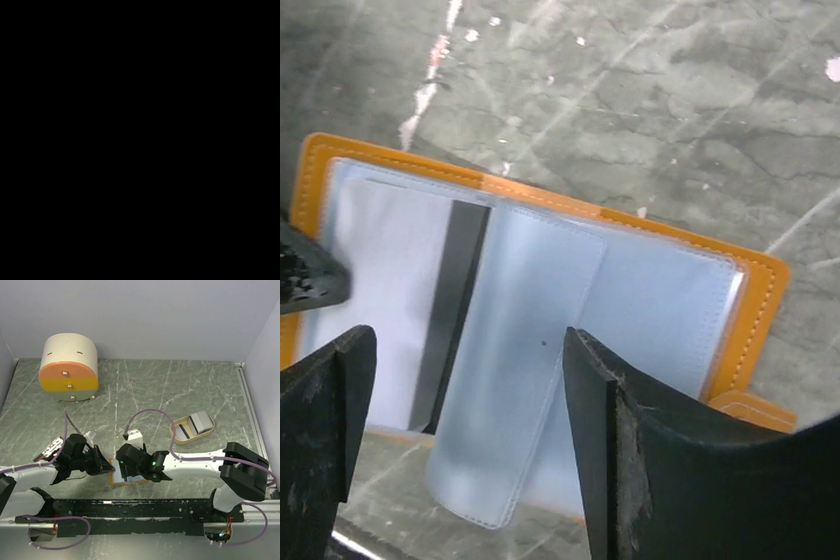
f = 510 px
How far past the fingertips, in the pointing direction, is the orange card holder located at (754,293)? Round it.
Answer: 2 cm more.
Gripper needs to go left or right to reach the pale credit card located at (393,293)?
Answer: Left!
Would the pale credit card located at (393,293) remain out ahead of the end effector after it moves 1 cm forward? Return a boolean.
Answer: true
